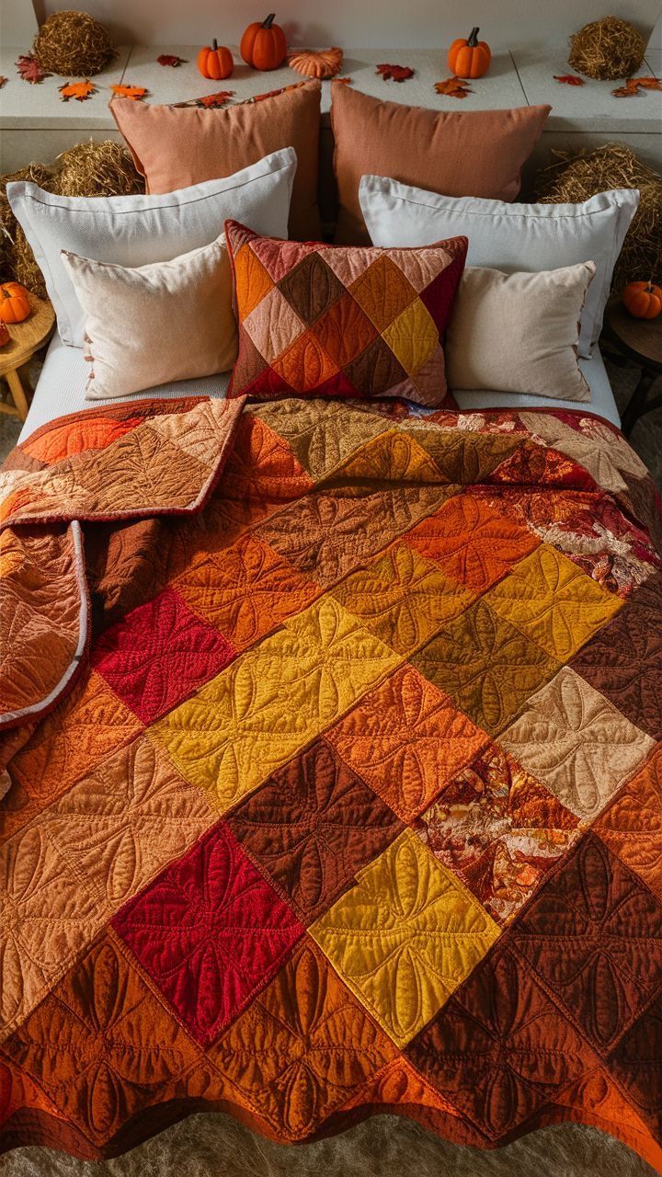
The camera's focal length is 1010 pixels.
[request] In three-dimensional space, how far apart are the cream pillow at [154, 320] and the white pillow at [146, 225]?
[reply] roughly 0.25 m
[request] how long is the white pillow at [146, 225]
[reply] Roughly 0.62 m at its longest.
